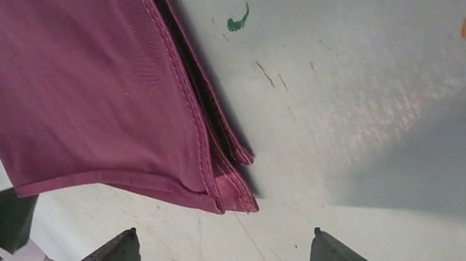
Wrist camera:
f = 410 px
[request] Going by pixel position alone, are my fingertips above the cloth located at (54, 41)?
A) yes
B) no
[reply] B
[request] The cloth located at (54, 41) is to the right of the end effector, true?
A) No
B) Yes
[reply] A
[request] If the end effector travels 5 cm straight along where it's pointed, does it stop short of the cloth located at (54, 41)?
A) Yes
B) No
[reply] A
